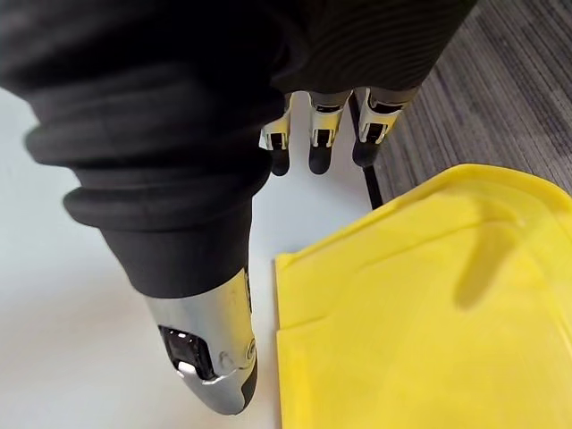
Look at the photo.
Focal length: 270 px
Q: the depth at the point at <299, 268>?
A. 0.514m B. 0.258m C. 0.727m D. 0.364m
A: D.
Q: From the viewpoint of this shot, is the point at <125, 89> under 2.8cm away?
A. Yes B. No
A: B.
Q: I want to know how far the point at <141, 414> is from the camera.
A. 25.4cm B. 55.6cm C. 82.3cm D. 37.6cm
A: A.
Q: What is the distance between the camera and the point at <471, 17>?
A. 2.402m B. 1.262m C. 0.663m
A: C.
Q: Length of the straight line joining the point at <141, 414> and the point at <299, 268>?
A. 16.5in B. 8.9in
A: B.
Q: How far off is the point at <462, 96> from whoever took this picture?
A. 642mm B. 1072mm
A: A.
